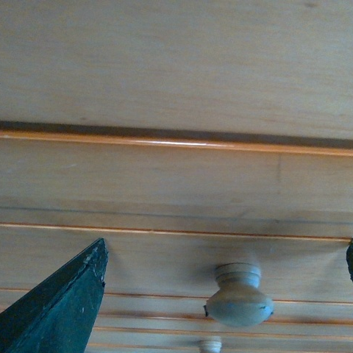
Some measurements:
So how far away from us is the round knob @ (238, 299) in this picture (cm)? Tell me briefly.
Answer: The z-distance from the camera to the round knob @ (238, 299) is 10.3 cm.
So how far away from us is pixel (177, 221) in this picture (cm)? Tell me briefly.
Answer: The z-distance from the camera to pixel (177, 221) is 9.4 cm.
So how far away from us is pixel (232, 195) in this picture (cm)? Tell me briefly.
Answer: The z-distance from the camera to pixel (232, 195) is 8.1 cm.
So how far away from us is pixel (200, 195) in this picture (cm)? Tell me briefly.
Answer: The z-distance from the camera to pixel (200, 195) is 8.2 cm.
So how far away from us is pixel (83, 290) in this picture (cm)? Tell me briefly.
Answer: The z-distance from the camera to pixel (83, 290) is 8.4 cm.
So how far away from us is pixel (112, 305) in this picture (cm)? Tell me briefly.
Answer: The z-distance from the camera to pixel (112, 305) is 16.2 cm.
